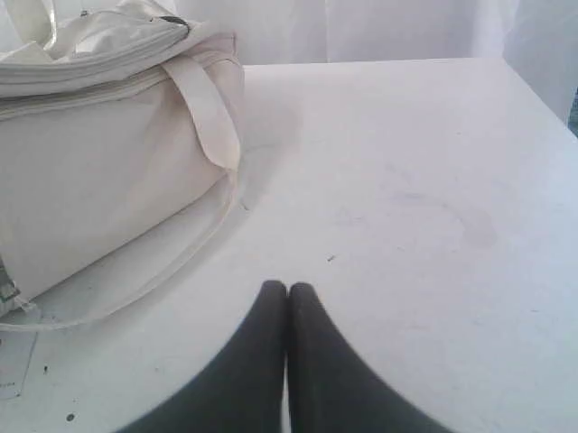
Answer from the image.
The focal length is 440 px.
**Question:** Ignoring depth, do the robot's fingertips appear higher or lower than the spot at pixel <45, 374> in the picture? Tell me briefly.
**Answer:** The robot's fingertips are higher in the picture.

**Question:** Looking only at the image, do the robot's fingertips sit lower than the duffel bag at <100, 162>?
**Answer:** Yes.

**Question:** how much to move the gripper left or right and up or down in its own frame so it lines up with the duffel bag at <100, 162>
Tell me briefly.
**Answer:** You'd move 5.5 inches to the left and 0.9 inches down.

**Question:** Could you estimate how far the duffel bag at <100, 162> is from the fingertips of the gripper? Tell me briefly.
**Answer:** roughly 10.6 inches

